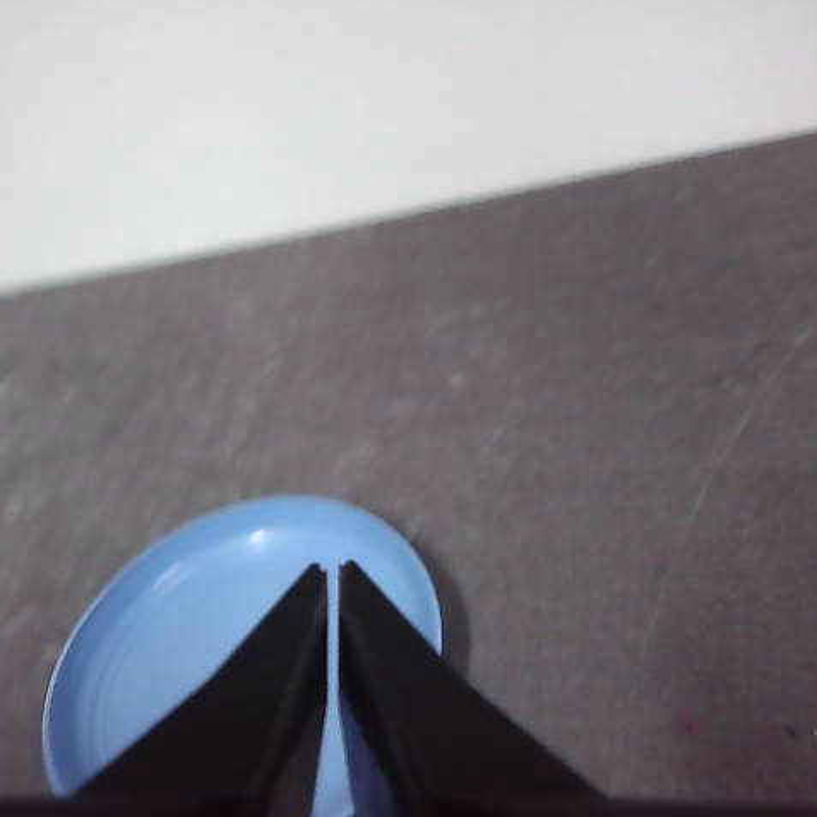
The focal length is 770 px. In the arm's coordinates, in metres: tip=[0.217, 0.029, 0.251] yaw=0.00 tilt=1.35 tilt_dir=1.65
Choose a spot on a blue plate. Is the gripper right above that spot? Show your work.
Blue plate: pixel (214, 631)
Where the gripper would land: below the picture
Offset right in the picture ≈ -0.134 m
Offset up in the picture ≈ 0.186 m
Picture right, in the arm's axes = (cos(yaw), sin(yaw)) = (cos(0.00), sin(0.00)) = (1.000, 0.000)
Picture up, in the arm's axes = (-sin(yaw), cos(yaw)) = (0.000, 1.000)
Move = offset right × picture right + offset up × picture up = -0.134 × (1.000, 0.000) + 0.186 × (0.000, 1.000) = (-0.134, 0.186) m
Target = tip + move = (0.217, 0.029) + (-0.134, 0.186) = (0.083, 0.215) m
Length of the move = √((-0.134)² + 0.186²) = 0.229 m
Lined up (within 0.02 m)? 0.229 ≥ 0.02, so no
